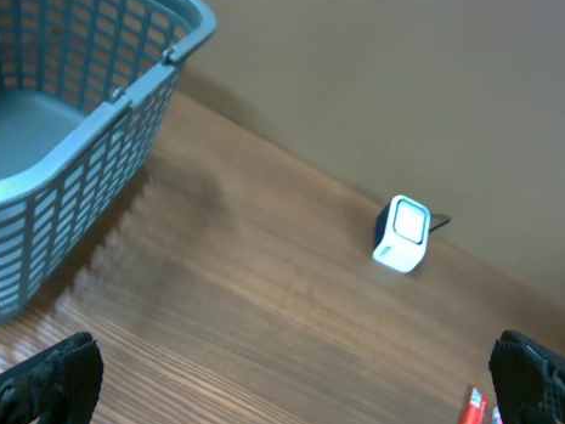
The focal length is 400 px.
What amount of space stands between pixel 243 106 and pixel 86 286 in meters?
0.488

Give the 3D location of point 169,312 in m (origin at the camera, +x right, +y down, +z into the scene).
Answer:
(-0.150, 0.134, 0.529)

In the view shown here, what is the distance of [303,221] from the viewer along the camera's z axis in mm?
746

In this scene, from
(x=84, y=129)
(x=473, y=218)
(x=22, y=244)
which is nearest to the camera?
(x=84, y=129)

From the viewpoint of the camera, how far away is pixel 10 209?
0.292 metres

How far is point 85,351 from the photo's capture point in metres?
0.090

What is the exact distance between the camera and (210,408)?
0.473 metres

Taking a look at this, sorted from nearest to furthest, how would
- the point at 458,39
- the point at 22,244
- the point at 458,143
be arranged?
the point at 22,244 → the point at 458,39 → the point at 458,143

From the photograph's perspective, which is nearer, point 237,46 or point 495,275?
point 237,46

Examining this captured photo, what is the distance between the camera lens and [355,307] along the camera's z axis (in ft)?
2.176

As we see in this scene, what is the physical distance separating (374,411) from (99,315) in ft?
1.297

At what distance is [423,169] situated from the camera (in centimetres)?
80.9

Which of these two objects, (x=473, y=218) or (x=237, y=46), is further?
(x=473, y=218)

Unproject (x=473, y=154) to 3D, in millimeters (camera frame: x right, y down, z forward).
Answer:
(375, -112, 757)

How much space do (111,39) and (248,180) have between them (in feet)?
1.045

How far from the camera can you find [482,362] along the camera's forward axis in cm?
69.9

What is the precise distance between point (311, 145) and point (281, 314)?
39.9 centimetres

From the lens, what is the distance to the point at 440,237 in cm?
89.7

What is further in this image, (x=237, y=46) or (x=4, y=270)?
(x=237, y=46)

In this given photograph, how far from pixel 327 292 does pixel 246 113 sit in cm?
42.2

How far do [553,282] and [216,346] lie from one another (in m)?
0.812

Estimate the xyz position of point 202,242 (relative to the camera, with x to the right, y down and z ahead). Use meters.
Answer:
(-0.125, 0.047, 0.622)

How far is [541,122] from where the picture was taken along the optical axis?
0.680m
